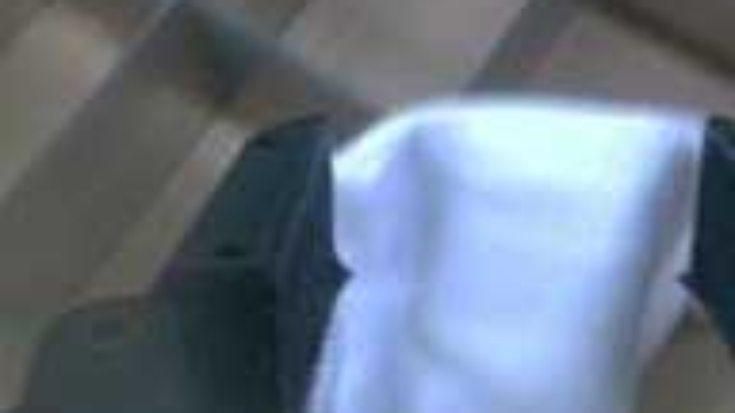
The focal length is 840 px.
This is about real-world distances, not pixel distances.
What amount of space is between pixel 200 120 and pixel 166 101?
19 mm

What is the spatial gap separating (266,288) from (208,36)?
0.378ft

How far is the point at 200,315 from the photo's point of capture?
0.073 metres

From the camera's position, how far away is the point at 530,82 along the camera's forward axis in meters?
0.201

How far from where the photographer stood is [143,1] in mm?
186

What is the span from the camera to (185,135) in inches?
7.75

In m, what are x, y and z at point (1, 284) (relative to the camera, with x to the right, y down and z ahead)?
(-0.071, 0.015, 0.173)

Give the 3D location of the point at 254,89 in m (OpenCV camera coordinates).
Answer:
(-0.026, -0.027, 0.194)

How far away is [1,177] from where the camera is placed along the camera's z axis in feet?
0.692

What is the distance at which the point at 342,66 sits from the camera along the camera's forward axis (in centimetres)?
20.7

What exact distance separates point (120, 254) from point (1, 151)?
0.138 ft

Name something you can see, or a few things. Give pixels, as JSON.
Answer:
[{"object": "white cloth", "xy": [503, 304]}]

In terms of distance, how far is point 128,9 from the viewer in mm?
206

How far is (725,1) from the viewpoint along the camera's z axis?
0.180 m
